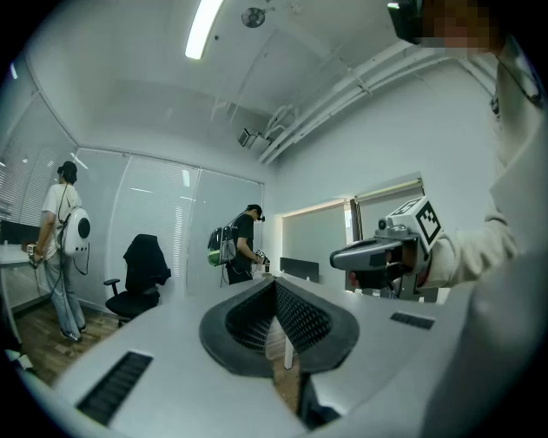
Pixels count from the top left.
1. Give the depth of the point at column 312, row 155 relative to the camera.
approximately 182 centimeters
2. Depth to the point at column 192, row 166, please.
approximately 178 centimeters
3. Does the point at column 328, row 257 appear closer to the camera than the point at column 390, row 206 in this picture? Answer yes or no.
no
